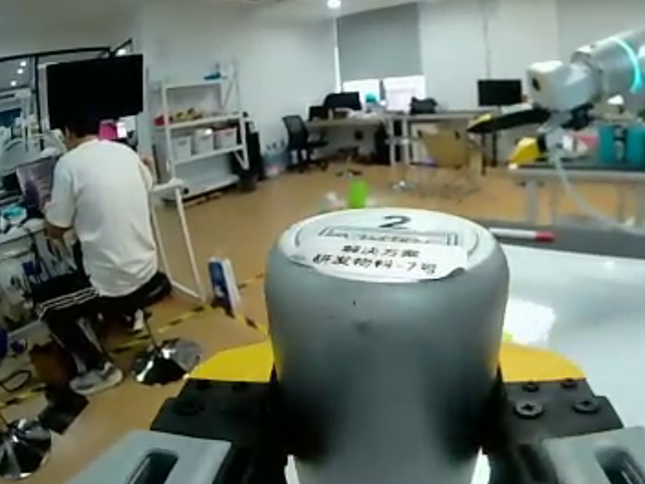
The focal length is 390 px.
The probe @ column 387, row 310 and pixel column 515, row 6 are 552 centimeters apart.
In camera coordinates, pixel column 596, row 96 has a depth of 44 centimeters.
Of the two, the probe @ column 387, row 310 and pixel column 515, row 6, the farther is pixel column 515, row 6.
